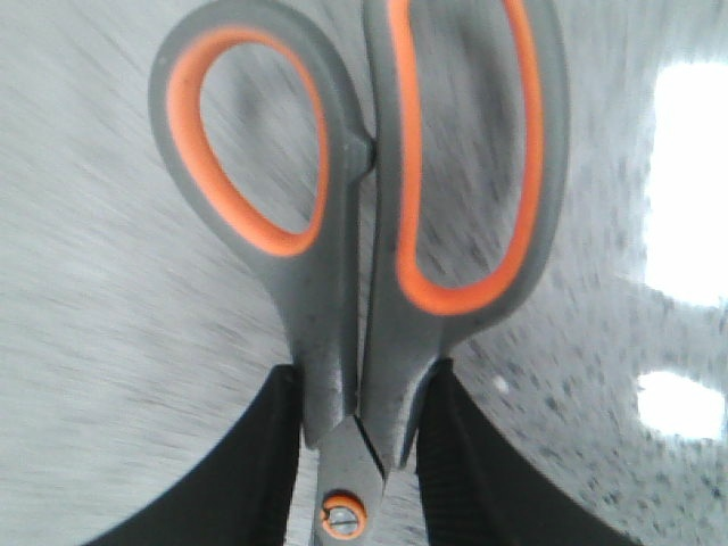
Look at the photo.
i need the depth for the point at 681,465 The distance between the lens and the point at 681,465 is 0.148 meters.
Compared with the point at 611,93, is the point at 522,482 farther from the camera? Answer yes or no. no
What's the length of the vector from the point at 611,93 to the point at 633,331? A straight line from the point at 611,93 to the point at 633,331 would be 0.060 meters long.
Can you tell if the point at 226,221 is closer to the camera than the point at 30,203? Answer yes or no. yes
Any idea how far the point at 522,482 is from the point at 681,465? The straight-line distance between the point at 522,482 and the point at 681,465 is 0.098 meters.
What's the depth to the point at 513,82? From the viewpoint of this photo, the point at 513,82 is 0.144 meters away.
